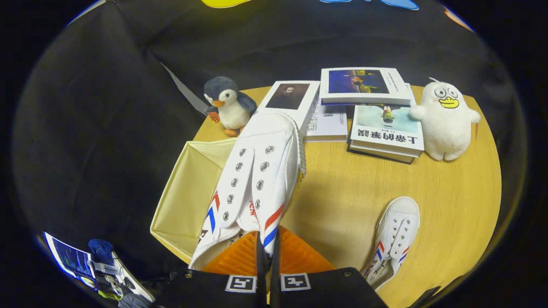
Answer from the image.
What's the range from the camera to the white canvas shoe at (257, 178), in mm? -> 136 mm
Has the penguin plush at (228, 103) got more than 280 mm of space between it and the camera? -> yes
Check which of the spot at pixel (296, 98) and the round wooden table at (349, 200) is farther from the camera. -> the spot at pixel (296, 98)
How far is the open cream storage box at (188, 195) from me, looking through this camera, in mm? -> 389 mm
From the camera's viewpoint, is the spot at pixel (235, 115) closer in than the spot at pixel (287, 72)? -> yes
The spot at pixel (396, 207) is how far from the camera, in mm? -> 262 mm
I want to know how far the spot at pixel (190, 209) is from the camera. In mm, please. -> 391 mm
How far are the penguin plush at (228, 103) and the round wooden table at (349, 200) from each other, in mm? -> 430 mm
